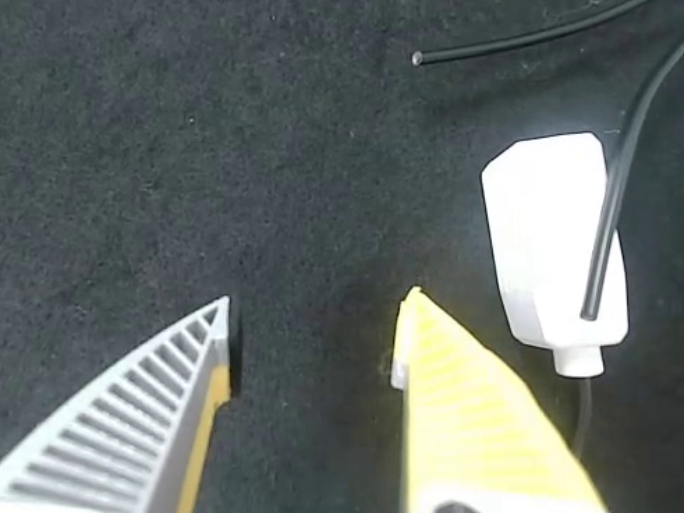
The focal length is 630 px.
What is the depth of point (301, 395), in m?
0.166
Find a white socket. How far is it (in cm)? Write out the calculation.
Pixel: (549, 243)
Endpoints: (538, 138), (577, 377)
Span in the image = √((577 − 538)² + (377 − 138)²) = 242 px
Real span ≈ 5.7 cm
Depth = focal length × real span / span in the image = 630 × 5.7 / 242 = 14.8 cm
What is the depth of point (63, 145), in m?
0.178
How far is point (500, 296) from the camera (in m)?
0.168
